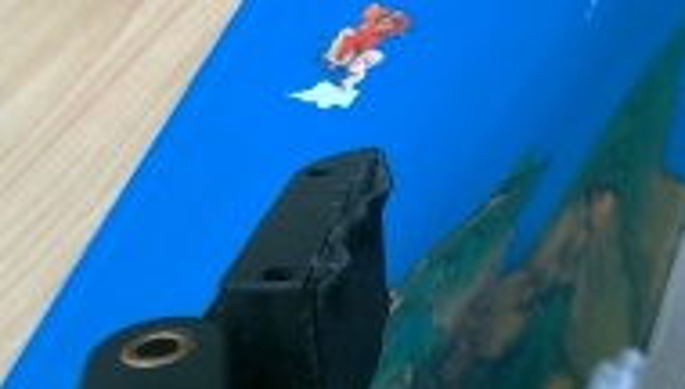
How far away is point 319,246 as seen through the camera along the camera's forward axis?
84 millimetres

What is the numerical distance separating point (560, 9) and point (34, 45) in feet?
0.652

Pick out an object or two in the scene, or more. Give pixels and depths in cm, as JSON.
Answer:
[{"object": "book", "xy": [499, 30], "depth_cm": 18.3}]

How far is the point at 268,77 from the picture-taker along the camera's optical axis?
0.207 metres

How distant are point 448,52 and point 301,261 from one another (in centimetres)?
11.7

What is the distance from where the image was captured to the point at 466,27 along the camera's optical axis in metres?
0.189

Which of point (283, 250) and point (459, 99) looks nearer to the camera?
point (283, 250)

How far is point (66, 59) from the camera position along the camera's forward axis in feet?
0.957

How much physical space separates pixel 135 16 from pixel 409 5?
126mm

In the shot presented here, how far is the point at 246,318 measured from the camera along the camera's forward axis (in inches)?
3.09

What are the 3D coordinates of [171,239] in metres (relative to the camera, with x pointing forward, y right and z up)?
(0.192, -0.038, -0.011)

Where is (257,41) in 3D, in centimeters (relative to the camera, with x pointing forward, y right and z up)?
(21.5, -2.1, 4.0)

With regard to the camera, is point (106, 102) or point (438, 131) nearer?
point (438, 131)

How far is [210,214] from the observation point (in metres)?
0.191

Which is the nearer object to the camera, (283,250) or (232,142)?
(283,250)

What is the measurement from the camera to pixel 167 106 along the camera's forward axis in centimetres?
26.3

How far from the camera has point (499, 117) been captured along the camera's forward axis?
16.7 centimetres

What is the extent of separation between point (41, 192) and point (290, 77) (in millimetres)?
100
